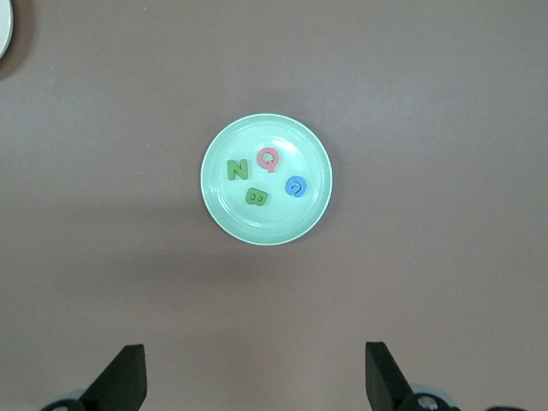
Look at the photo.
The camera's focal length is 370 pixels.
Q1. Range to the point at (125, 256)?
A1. The depth is 61.6 cm.

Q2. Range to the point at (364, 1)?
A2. The depth is 54.4 cm.

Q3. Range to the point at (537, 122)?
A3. The depth is 55.4 cm.

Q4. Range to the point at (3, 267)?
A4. The depth is 62.9 cm.

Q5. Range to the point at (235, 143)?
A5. The depth is 57.7 cm.

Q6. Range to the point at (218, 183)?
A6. The depth is 58.3 cm.

